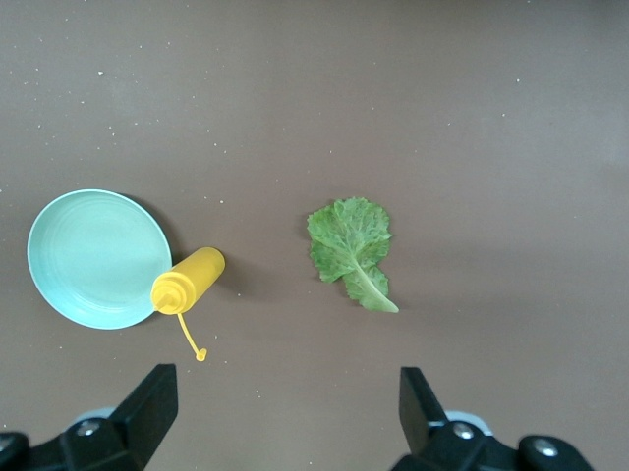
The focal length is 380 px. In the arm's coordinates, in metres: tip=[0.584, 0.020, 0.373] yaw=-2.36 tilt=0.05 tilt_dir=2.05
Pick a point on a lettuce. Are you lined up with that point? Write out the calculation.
Lettuce: pixel (348, 231)
Spot straight below the gripper: (310, 237)
Offset right in the picture ≈ 0.051 m
Offset up in the picture ≈ 0.009 m
Picture right, in the arm's axes = (cos(yaw), sin(yaw)) = (cos(-2.36), sin(-2.36)) = (-0.710, -0.704)
Picture up, in the arm's axes = (-sin(yaw), cos(yaw)) = (0.704, -0.710)
Move = offset right × picture right + offset up × picture up = 0.051 × (-0.710, -0.704) + 0.009 × (0.704, -0.710) = (-0.030, -0.042) m
Goal = tip + move = (0.584, 0.020) + (-0.030, -0.042) = (0.554, -0.022) m
Distance to move = √((-0.030)² + (-0.042)²) = 0.052 m
Lined up (within 0.02 m)? 0.052 ≥ 0.02, so no
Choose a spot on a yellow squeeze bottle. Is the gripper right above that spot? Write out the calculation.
Yellow squeeze bottle: pixel (180, 287)
Spot straight below the gripper: (310, 237)
Offset right in the picture ≈ -0.133 m
Offset up in the picture ≈ -0.029 m
Picture right, in the arm's axes = (cos(yaw), sin(yaw)) = (cos(-2.36), sin(-2.36)) = (-0.710, -0.704)
Picture up, in the arm's axes = (-sin(yaw), cos(yaw)) = (0.704, -0.710)
Move = offset right × picture right + offset up × picture up = -0.133 × (-0.710, -0.704) + (-0.029) × (0.704, -0.710) = (0.074, 0.114) m
Goal = tip + move = (0.584, 0.020) + (0.074, 0.114) = (0.658, 0.134) m
Distance to move = √(0.074² + 0.114²) = 0.136 m
Lined up (within 0.02 m)? 0.136 ≥ 0.02, so no
